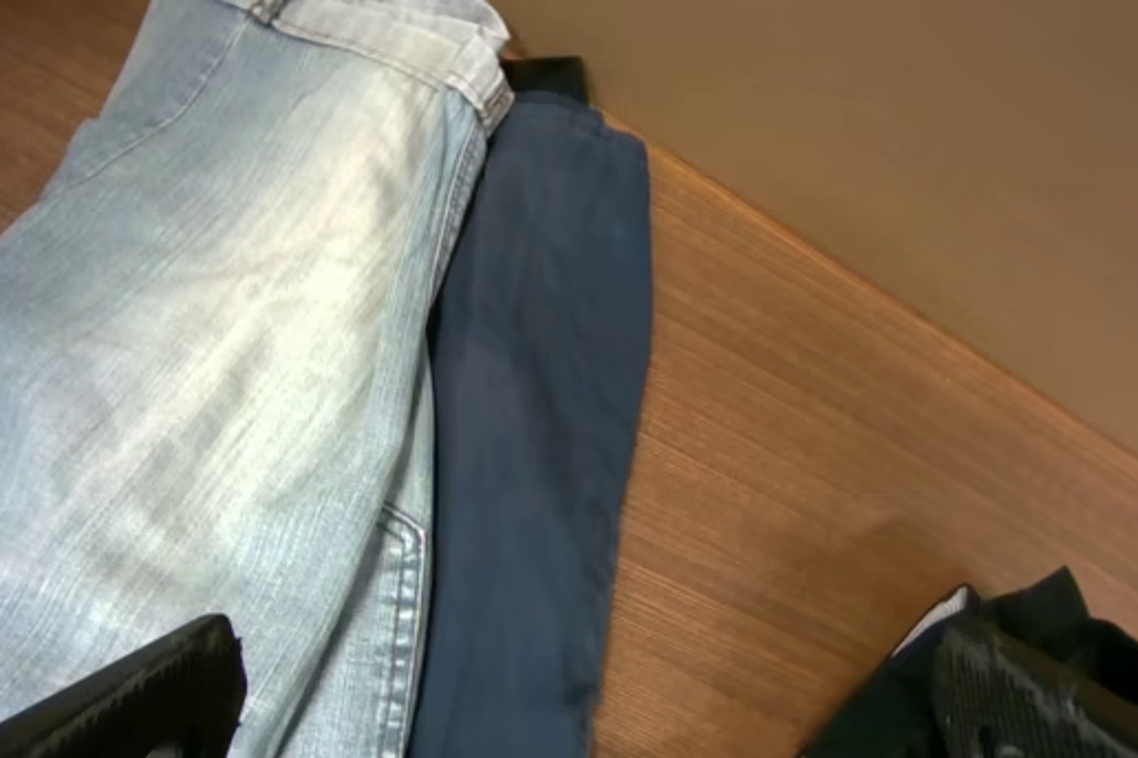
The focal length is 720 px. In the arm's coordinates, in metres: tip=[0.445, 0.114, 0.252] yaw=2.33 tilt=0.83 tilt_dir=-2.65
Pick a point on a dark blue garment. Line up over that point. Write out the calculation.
Dark blue garment: pixel (541, 316)
Spot straight below the gripper: (443, 646)
Error right in the picture ≈ 0.037 m
Error up in the picture ≈ 0.155 m
Picture right, in the arm's axes = (cos(yaw), sin(yaw)) = (cos(2.33), sin(2.33)) = (-0.688, 0.725)
Picture up, in the arm's axes = (-sin(yaw), cos(yaw)) = (-0.725, -0.688)
Move = error right · picture right + error up · picture up = 0.037 · (-0.688, 0.725) + 0.155 · (-0.725, -0.688) = (-0.138, -0.080) m
New position = tip + move = (0.445, 0.114) + (-0.138, -0.080) = (0.307, 0.034) m
Distance to move = √((-0.138)² + (-0.080)²) = 0.160 m
Already lined up (within 0.02 m)? 0.160 ≥ 0.02, so no
